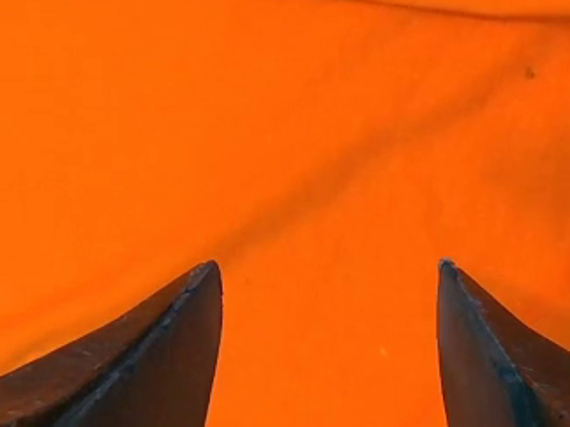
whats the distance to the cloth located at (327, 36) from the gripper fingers about 107 mm
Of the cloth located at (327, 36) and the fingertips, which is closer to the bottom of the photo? the fingertips
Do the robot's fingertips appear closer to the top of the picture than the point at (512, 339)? yes
